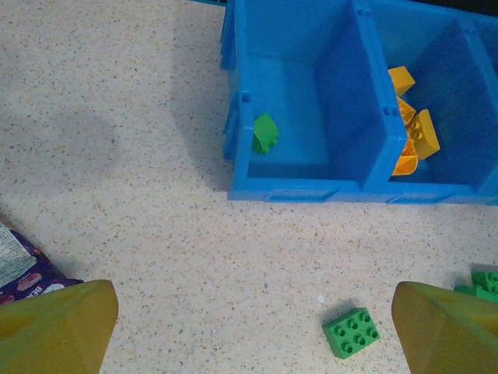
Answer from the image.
What is the vector from the point where the gripper's fingertips close together to the purple packet? Camera axes: x right, y down, z forward. Unit: centimeters.

(-19.1, 4.1, 16.4)

